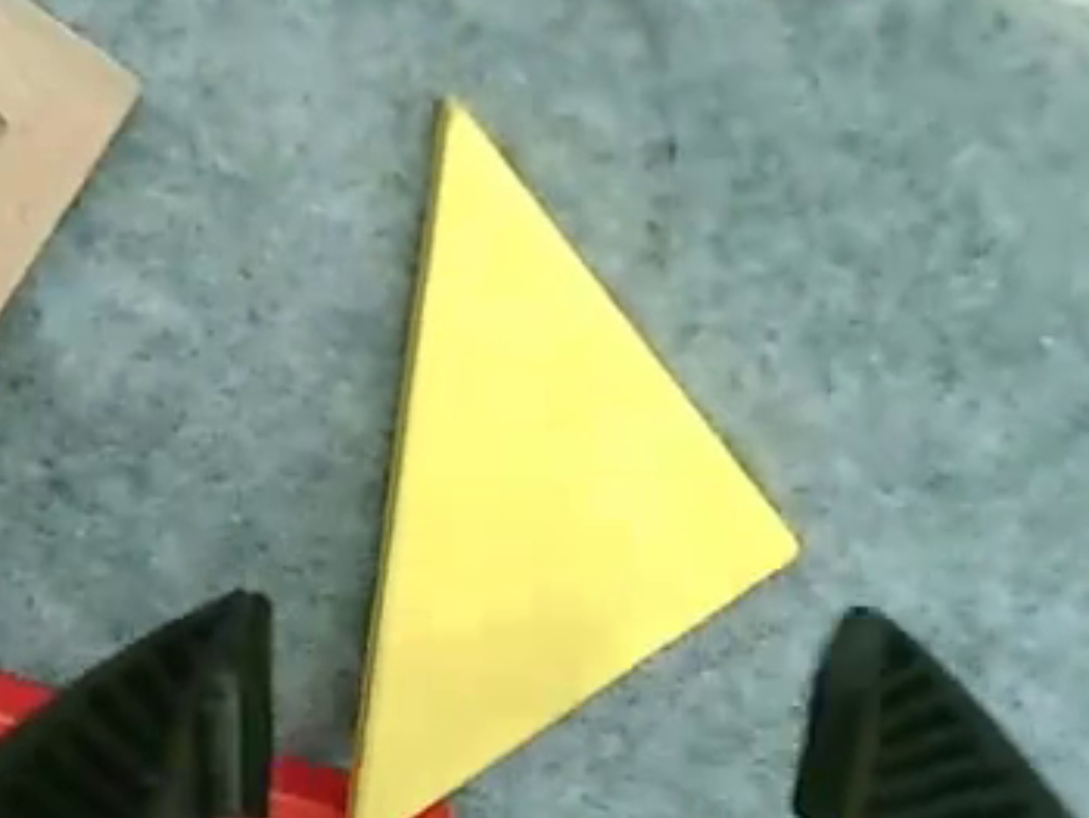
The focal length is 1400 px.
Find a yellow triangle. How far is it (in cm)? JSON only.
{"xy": [570, 511], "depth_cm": 16.4}
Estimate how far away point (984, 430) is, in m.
0.166
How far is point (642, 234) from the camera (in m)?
0.158
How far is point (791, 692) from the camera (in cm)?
18.3
